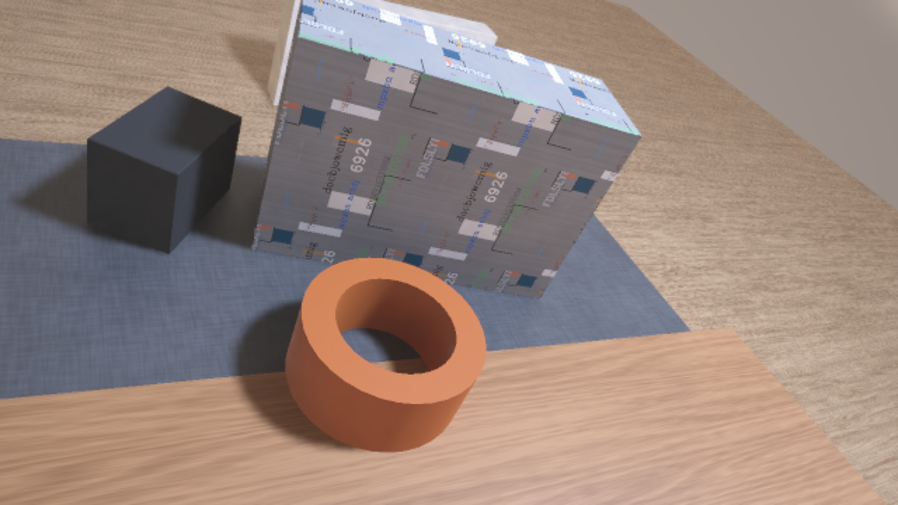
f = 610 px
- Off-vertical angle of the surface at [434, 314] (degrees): 0 degrees
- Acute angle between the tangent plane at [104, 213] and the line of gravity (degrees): 0 degrees
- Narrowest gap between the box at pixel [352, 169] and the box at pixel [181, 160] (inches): 0.9 in
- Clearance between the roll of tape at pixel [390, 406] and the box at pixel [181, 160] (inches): 4.0 in
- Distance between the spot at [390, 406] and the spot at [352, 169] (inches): 6.5 in
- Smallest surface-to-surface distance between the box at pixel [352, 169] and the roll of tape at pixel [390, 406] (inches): 1.6 in
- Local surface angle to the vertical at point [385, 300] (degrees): 0 degrees
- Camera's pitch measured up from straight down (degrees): 54 degrees
